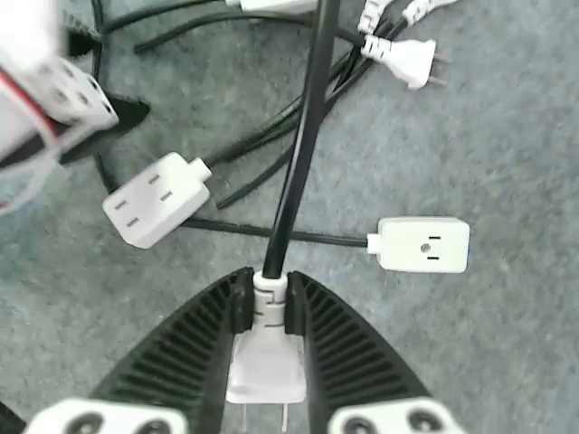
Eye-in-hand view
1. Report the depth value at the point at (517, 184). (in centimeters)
About 26.3 centimeters.
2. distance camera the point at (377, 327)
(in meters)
About 0.271 meters.
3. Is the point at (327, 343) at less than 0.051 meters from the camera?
No.
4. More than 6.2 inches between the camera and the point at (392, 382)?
No.
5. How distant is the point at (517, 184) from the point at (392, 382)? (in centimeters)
About 22.3 centimeters.
